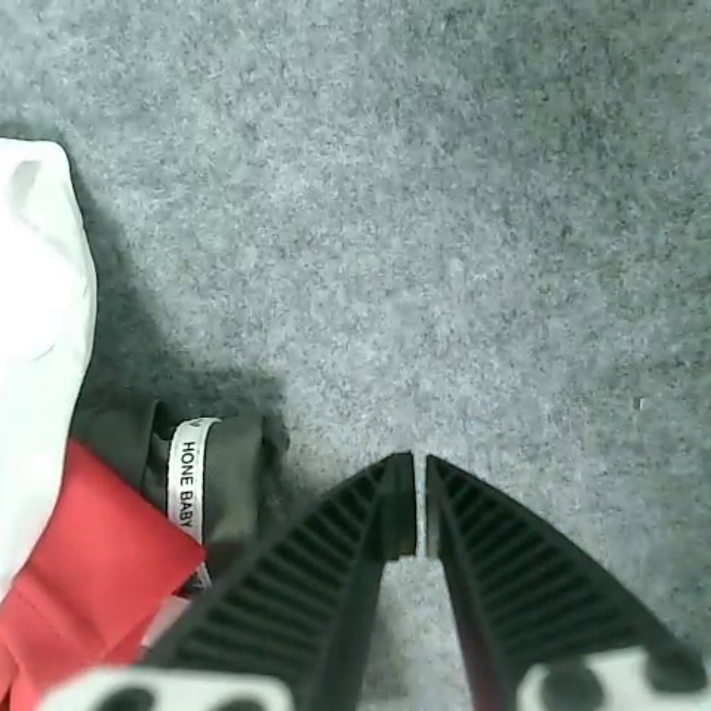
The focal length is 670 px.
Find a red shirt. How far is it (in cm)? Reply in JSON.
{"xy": [85, 576], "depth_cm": 16.7}
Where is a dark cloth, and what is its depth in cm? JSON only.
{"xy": [248, 459], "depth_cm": 19.1}
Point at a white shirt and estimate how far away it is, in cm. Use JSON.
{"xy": [27, 339], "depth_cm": 17.8}
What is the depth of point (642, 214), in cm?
19.3
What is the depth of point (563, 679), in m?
0.07
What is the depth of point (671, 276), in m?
0.20
